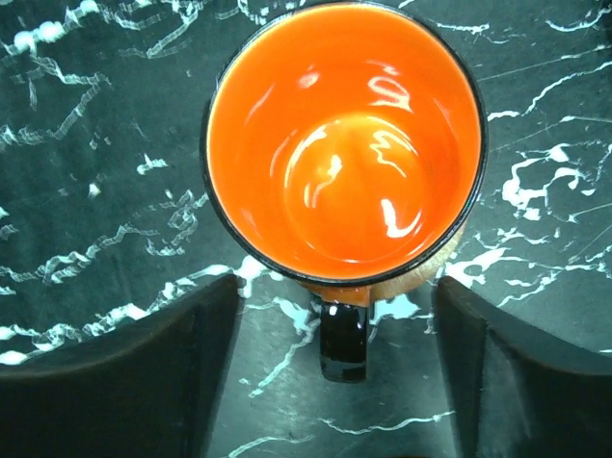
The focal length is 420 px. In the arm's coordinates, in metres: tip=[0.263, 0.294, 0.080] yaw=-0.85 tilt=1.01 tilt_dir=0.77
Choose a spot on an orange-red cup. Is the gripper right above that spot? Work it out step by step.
Orange-red cup: at (346, 149)
Where the gripper would land: (335, 284)
Offset right in the picture ~ 0.004 m
Offset up in the picture ~ 0.053 m
Picture right, in the arm's axes = (cos(yaw), sin(yaw)) = (cos(-0.85), sin(-0.85)) = (0.660, -0.751)
Picture up, in the arm's axes = (-sin(yaw), cos(yaw)) = (0.751, 0.660)
Move = offset right * picture right + offset up * picture up = 0.004 * (0.660, -0.751) + 0.053 * (0.751, 0.660) = (0.042, 0.032) m
Target = tip + move = (0.263, 0.294) + (0.042, 0.032) = (0.305, 0.326) m
Length of the move = sqrt(0.042**2 + 0.032**2) = 0.053 m
Lined up (within 0.02 m)? 0.053 >= 0.02, so no
